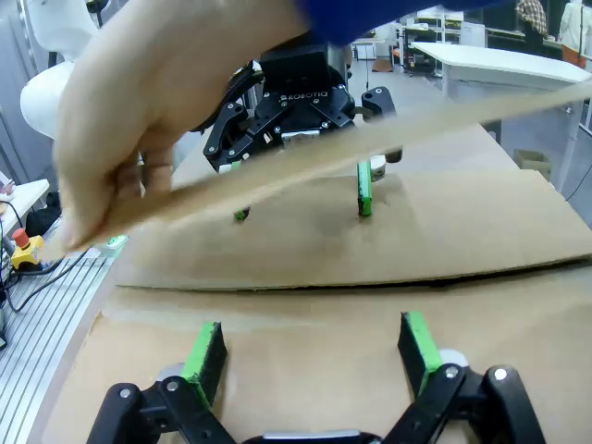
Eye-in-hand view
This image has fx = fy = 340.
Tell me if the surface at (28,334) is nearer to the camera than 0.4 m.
Nope
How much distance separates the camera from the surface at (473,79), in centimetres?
119.3 cm.
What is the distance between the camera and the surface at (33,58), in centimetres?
Its depth is about 202.0 cm.
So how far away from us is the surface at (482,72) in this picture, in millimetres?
Estimated at 1161 mm.
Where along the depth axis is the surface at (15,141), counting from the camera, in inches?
Looks like 80.5 in.
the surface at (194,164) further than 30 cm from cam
Yep
